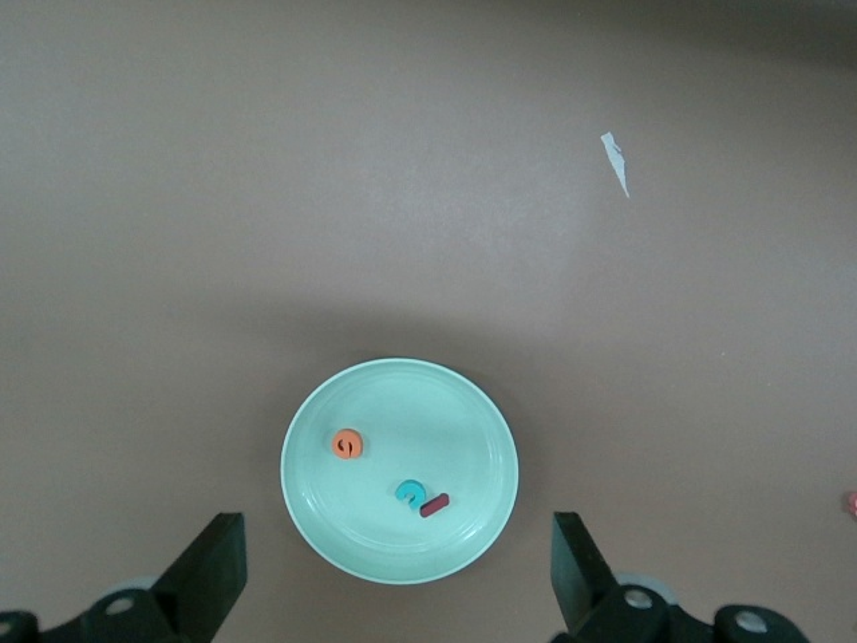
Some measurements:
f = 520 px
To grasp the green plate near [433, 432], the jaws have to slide right.
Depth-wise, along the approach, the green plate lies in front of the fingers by 27.8 cm.
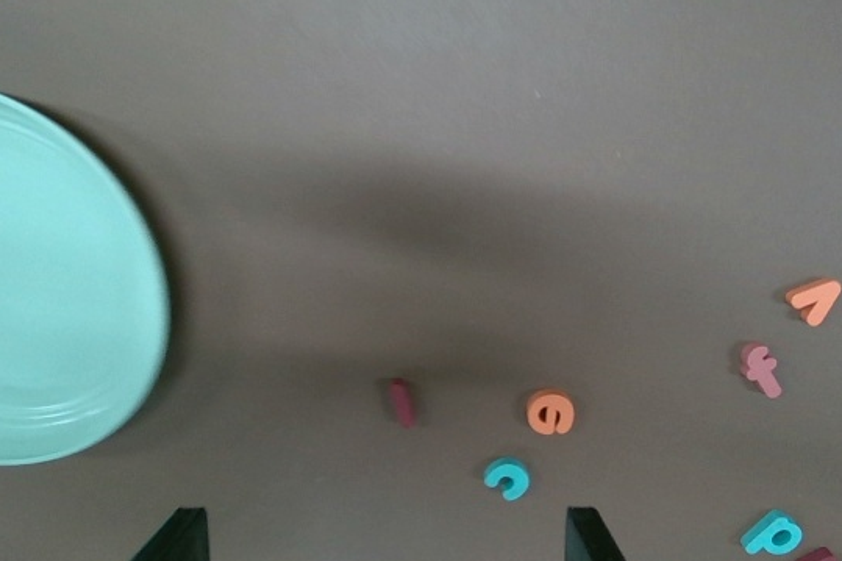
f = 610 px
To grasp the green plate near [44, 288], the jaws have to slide left.
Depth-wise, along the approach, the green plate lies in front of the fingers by 15.4 cm.
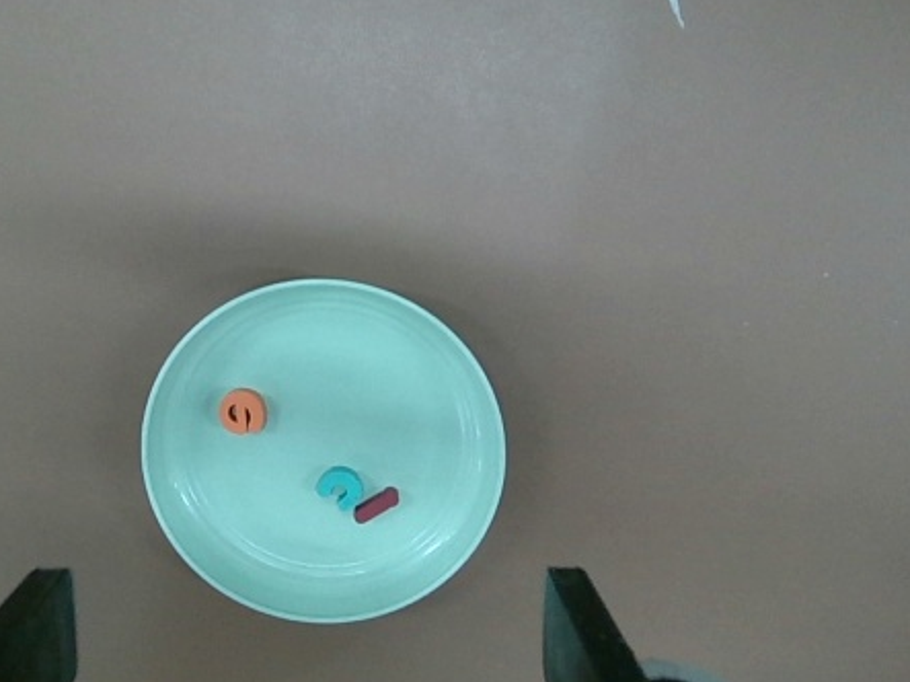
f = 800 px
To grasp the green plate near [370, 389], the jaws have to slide right.
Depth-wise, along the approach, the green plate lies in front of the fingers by 27.9 cm.
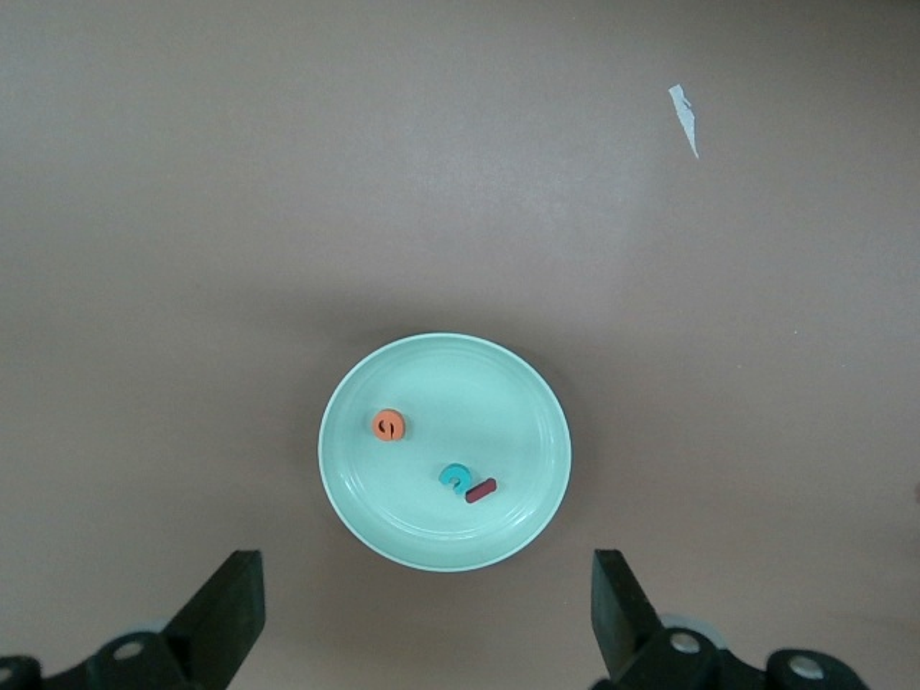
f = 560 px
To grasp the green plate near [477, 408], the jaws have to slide right.
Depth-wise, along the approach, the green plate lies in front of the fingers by 28.3 cm.
